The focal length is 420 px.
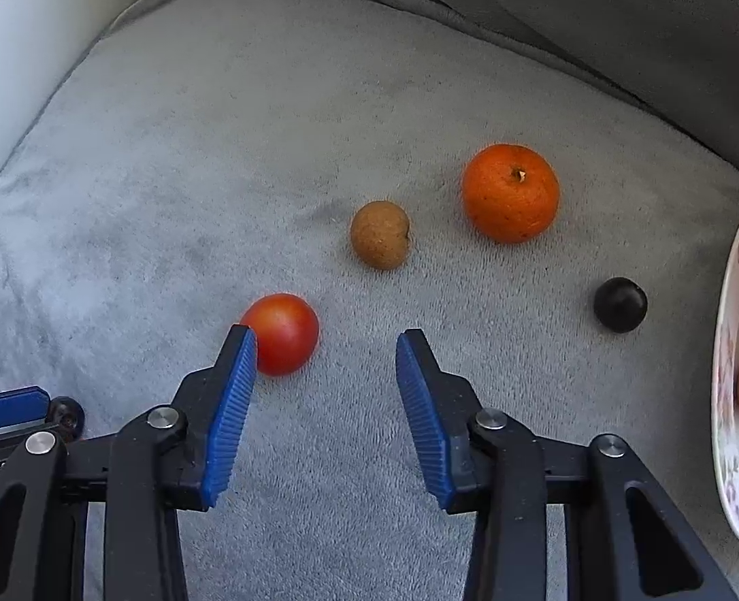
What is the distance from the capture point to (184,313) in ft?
0.611

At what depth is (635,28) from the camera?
134mm

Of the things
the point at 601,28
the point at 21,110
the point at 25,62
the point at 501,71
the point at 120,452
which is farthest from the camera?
the point at 21,110

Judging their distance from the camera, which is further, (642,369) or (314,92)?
(314,92)

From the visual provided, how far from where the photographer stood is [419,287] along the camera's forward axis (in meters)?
0.175

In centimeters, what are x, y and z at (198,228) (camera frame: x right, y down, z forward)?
(-8.6, -3.5, 19.7)

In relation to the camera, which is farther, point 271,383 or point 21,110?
point 21,110

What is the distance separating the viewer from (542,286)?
0.166 meters

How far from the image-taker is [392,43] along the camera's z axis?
0.207 meters

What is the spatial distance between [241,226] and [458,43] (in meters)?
0.159

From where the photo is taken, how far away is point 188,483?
0.216 ft

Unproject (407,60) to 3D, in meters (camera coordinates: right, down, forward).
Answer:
(0.024, -0.131, 0.203)

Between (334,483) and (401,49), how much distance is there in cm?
22.3

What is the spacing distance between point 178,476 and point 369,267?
127 mm

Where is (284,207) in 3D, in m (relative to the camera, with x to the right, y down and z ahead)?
(-0.040, -0.044, 0.192)

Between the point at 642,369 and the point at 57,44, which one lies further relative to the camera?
the point at 57,44

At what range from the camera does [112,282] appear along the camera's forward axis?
19.6 centimetres

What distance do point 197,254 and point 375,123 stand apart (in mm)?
111

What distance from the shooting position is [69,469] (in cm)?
6.2

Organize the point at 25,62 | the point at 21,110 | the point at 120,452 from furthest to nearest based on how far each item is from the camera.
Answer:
the point at 21,110 > the point at 25,62 > the point at 120,452

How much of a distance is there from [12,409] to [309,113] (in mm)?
227

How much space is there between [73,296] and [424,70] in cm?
23.8

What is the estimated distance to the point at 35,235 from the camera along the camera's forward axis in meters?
0.215
